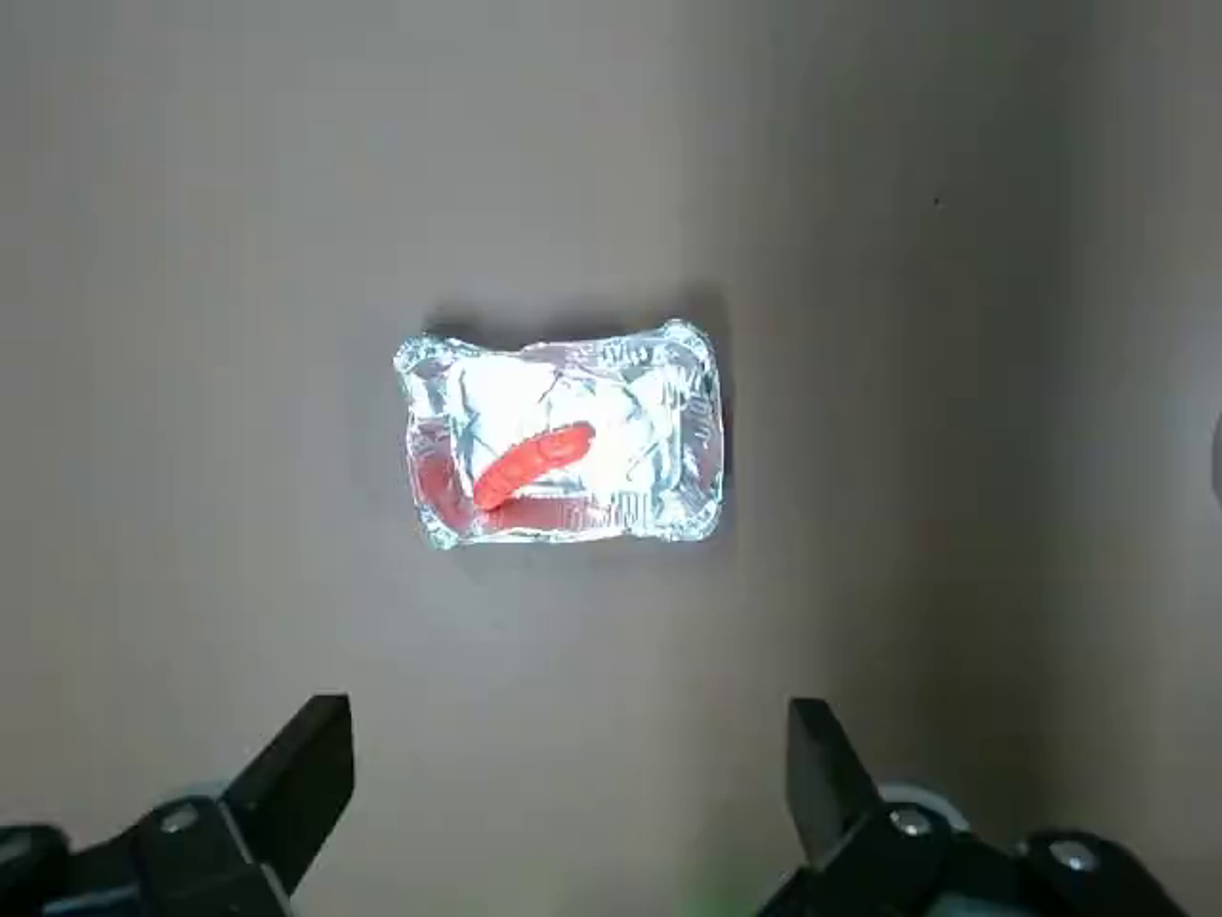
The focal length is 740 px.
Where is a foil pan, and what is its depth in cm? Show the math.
Position in the image: (642, 434)
Edge pixels: (407, 448), (723, 427)
Size in the image = sqrt((723 - 407)**2 + (448 - 427)**2) = 317 px
Real size ~ 23.1 cm
Distance = focal length * real size / size in the image = 740 * 23.1 / 317 = 53.9 cm
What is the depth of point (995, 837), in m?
0.623
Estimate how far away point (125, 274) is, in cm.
55.0
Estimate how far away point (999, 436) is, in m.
0.560
